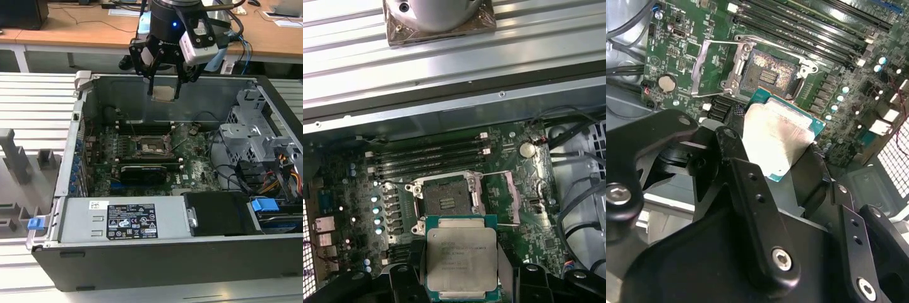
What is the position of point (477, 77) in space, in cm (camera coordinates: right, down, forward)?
(3.2, -10.4, 35.8)

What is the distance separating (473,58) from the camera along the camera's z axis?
1.191ft

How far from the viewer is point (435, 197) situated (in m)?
0.321

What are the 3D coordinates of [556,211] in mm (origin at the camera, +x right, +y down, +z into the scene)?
(131, 76, 322)

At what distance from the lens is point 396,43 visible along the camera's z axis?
0.357m

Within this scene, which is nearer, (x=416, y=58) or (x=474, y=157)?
(x=474, y=157)

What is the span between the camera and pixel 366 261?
0.307m

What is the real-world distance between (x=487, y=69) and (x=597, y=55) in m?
0.156

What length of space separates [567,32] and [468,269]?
0.361 m

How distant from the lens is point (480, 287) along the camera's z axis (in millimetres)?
153

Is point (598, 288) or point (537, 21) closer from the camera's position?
point (598, 288)

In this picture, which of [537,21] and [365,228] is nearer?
[365,228]

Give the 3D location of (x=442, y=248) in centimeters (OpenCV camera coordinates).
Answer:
(-0.8, 6.1, 15.6)

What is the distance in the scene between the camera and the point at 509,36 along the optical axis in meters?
0.367

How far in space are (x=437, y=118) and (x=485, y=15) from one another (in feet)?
0.667

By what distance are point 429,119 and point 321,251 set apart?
0.211 meters

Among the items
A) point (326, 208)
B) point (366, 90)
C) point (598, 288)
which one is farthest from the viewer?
point (366, 90)

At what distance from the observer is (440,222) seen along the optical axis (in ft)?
0.525

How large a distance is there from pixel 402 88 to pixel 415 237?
0.206 metres

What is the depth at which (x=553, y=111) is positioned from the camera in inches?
12.62

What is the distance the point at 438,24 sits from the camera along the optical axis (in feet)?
1.127

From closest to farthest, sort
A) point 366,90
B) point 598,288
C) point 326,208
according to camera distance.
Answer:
point 598,288 → point 326,208 → point 366,90

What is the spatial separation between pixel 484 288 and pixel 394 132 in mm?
207
